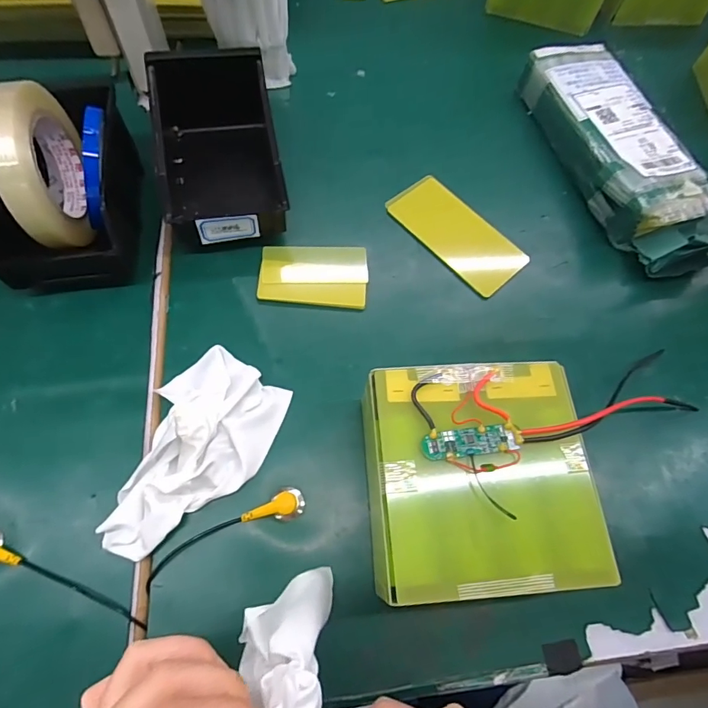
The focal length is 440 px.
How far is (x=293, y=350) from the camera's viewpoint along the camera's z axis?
379mm

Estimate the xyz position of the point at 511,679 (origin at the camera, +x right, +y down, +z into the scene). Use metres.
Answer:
(0.106, 0.218, 0.296)

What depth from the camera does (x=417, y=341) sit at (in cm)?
39.1

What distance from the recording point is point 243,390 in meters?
0.35

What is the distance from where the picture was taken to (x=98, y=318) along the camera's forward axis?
14.82 inches

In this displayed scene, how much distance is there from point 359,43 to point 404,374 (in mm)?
457

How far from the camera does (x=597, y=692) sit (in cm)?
41.0

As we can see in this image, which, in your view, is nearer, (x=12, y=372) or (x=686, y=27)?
(x=12, y=372)

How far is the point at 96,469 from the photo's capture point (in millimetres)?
328

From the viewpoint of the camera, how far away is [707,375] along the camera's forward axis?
1.313 feet

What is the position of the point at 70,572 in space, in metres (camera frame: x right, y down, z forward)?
(-0.191, 0.147, 0.297)

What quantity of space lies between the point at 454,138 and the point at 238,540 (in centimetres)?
46.7

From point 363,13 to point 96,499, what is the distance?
61.2 cm

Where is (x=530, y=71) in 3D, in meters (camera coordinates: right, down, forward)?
(0.199, -0.319, 0.497)

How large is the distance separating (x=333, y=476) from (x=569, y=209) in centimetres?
37.1

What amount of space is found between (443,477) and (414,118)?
0.42 m

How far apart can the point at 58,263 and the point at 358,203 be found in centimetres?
27.2

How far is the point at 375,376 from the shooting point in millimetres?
301

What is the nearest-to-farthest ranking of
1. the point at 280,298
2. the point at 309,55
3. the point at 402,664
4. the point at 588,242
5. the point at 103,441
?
the point at 402,664 → the point at 103,441 → the point at 280,298 → the point at 588,242 → the point at 309,55

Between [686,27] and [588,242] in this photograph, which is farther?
[686,27]

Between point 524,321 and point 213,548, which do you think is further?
point 524,321

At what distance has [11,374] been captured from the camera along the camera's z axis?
1.160ft

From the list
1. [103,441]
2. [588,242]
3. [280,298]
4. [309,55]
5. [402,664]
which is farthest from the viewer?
[309,55]
